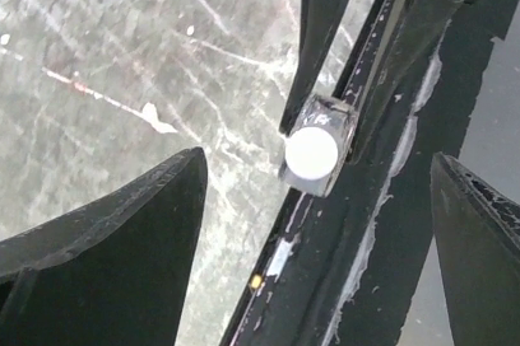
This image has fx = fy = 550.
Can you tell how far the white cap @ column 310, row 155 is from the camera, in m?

0.16 metres.

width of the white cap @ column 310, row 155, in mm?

It measures about 16 millimetres.

